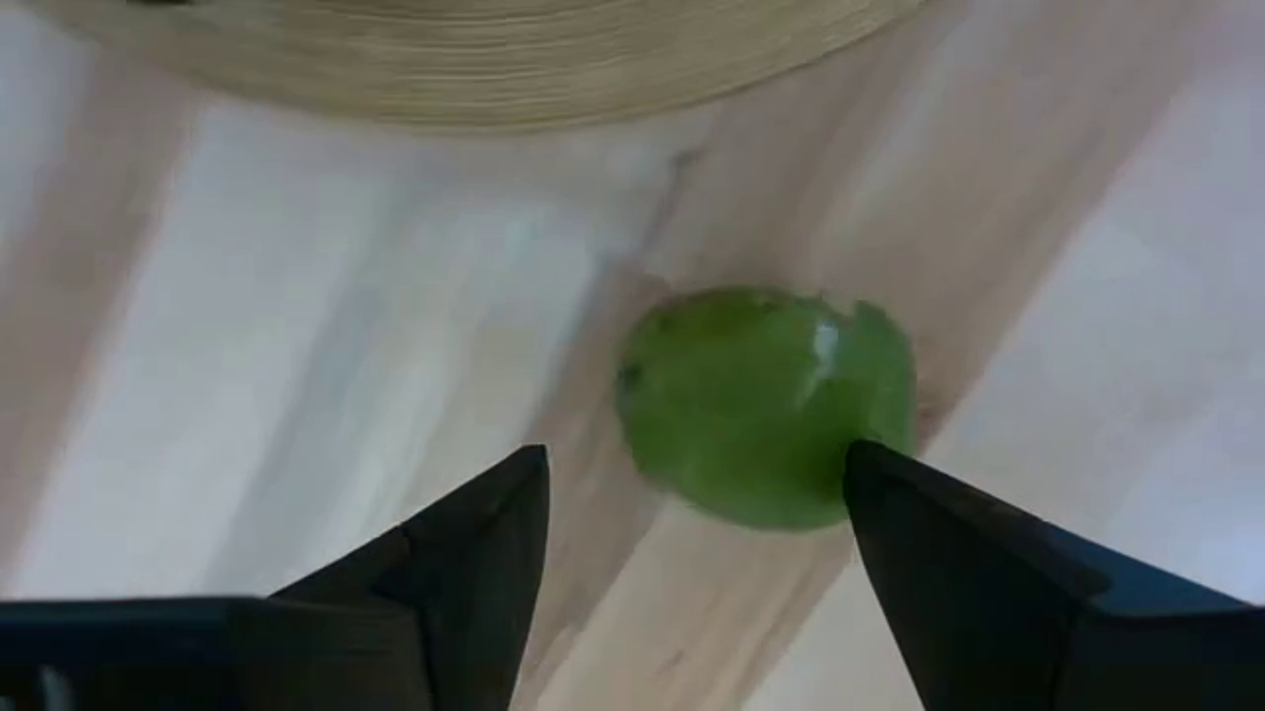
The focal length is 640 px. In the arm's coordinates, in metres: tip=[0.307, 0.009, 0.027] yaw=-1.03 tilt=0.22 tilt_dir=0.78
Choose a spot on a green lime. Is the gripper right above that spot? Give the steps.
Green lime: pixel (765, 378)
Where the gripper would land: (696, 460)
Offset right in the image ≈ 0.012 m
Offset up in the image ≈ 0.016 m
Image right, in the arm's axes = (cos(yaw), sin(yaw)) = (cos(-1.03), sin(-1.03)) = (0.515, -0.857)
Image up, in the arm's axes = (-sin(yaw), cos(yaw)) = (0.857, 0.515)
Move = offset right × image right + offset up × image up = 0.012 × (0.515, -0.857) + 0.016 × (0.857, 0.515) = (0.020, -0.002) m
Target = tip + move = (0.307, 0.009) + (0.020, -0.002) = (0.327, 0.007) m
Length of the move = √(0.020² + (-0.002)²) = 0.02010 m
Lined up (within 0.02 m)? 0.02010 ≥ 0.02, so no
